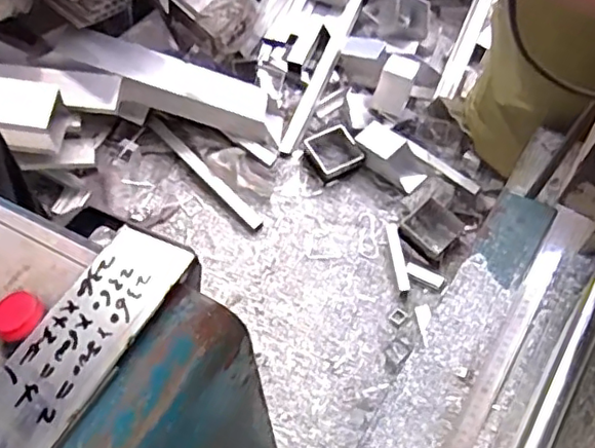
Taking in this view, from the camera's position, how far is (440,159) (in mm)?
1393

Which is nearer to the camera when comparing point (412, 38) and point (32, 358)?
point (32, 358)

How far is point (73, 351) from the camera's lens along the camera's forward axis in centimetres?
32.7

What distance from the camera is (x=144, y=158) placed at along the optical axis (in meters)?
1.389

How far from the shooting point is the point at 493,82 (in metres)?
1.248

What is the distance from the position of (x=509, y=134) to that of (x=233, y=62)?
0.648 meters

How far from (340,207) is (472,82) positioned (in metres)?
0.460

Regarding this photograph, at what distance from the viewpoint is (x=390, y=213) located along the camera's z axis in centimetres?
135.1

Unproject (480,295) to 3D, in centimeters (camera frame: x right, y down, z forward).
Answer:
(28.5, 11.1, 97.2)

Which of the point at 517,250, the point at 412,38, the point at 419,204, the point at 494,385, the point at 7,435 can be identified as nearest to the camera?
the point at 7,435

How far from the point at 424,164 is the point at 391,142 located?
0.088m

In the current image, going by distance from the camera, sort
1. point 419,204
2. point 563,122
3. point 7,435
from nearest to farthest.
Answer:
point 7,435 < point 563,122 < point 419,204

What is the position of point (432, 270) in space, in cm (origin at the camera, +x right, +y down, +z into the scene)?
(27.5, 9.5, 127.2)

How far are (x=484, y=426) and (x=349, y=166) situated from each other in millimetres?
821

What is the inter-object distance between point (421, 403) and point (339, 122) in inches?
29.16

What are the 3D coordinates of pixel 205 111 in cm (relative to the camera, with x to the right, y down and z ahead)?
(-19.8, -24.2, 134.3)

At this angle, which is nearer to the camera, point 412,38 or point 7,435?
point 7,435

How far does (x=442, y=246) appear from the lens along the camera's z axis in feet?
4.316

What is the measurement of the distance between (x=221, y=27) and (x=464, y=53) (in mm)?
677

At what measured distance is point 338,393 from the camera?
3.900ft

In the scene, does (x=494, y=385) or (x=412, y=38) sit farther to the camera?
(x=412, y=38)

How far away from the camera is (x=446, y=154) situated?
1392 mm

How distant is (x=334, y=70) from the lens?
1.511 metres
